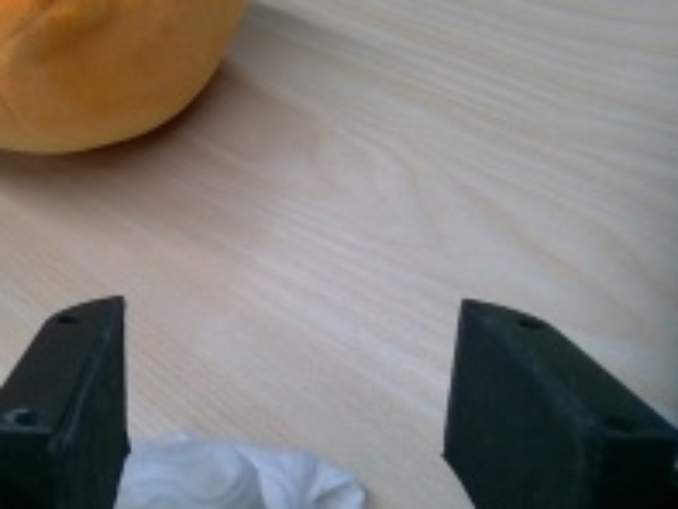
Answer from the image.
Operator: The point at (573, 483) and the point at (32, 211): which of them is farther from the lens?
Robot: The point at (32, 211)
Operator: What's the distance to the point at (435, 249) from the camera position?
Robot: 8.6 in
Operator: Guess how far the point at (218, 29) is from the lens.
Robot: 9.2 in
Operator: Which sits closer to the camera, the point at (431, 290) or the point at (270, 73), in this frame?
Robot: The point at (431, 290)
Operator: Quick check: how far is the point at (218, 29) from the point at (573, 483)?
Robot: 7.6 in
